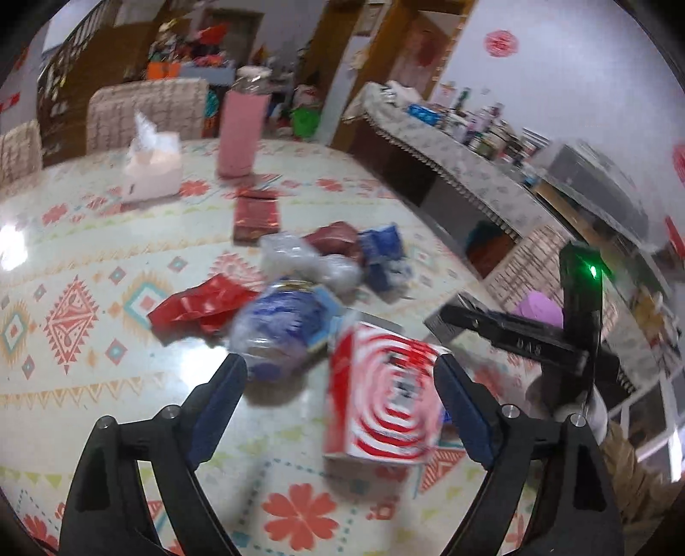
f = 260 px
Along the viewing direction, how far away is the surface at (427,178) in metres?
1.72
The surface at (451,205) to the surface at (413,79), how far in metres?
1.82
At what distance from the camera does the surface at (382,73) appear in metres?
2.06
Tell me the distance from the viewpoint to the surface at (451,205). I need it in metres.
1.72
